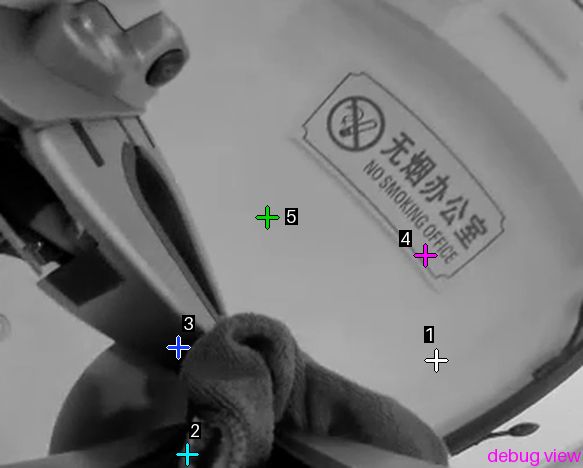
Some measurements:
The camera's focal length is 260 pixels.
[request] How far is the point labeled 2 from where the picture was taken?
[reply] 0.050 metres.
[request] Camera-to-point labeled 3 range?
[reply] 0.078 metres.
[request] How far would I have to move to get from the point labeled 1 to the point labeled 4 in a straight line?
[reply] 0.126 metres.
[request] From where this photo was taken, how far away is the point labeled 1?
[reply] 0.294 metres.
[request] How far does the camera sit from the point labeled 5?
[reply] 0.353 metres.
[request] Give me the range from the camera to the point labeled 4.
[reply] 0.307 metres.
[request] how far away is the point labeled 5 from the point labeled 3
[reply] 0.282 metres.
